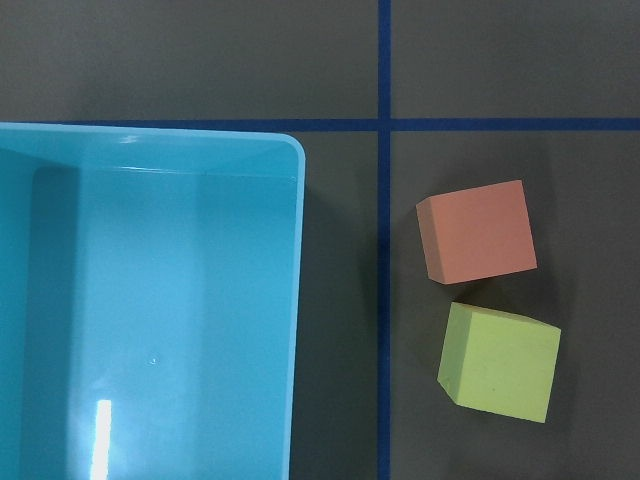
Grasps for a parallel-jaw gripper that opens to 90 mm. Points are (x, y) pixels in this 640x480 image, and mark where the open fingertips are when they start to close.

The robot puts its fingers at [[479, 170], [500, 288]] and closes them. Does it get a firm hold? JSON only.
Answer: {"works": true}

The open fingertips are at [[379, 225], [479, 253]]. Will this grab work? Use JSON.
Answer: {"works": false, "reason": "finger_hits_object"}

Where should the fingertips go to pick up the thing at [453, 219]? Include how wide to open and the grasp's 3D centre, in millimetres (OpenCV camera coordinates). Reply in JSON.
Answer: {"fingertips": [[461, 174], [475, 293]], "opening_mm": 89, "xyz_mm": [110, -6, 345]}

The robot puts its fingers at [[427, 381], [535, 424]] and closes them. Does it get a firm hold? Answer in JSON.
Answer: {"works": true}

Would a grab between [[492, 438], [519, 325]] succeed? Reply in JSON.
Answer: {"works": false, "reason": "finger_hits_object"}

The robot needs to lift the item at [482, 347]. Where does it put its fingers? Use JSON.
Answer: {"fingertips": [[477, 411], [506, 300]]}

